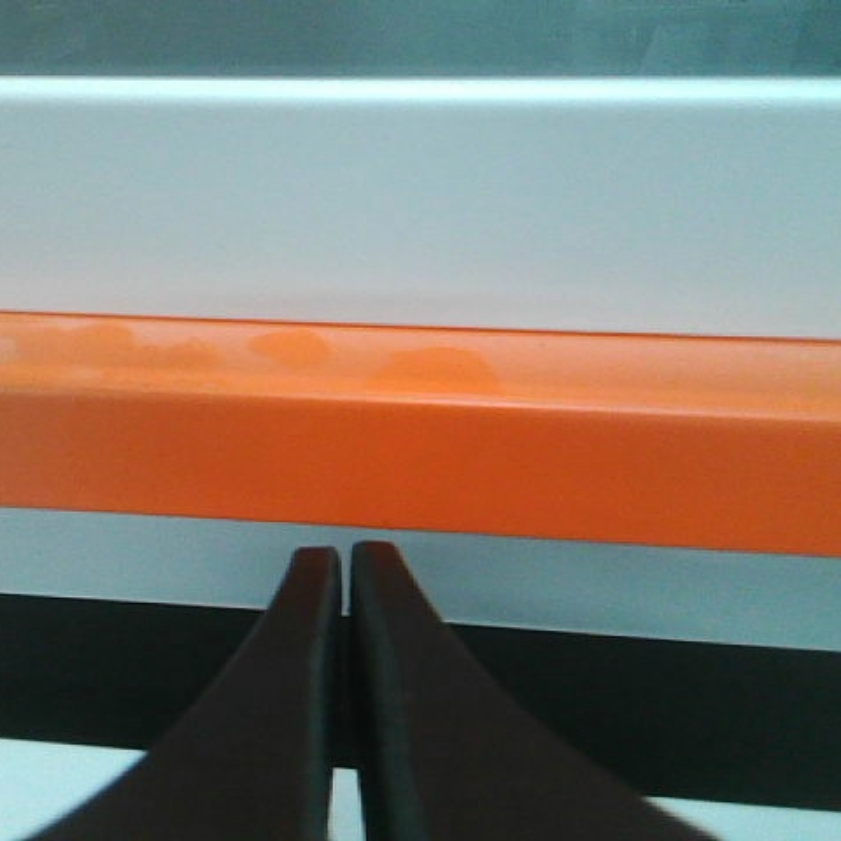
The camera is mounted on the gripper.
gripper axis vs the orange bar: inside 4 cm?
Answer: no
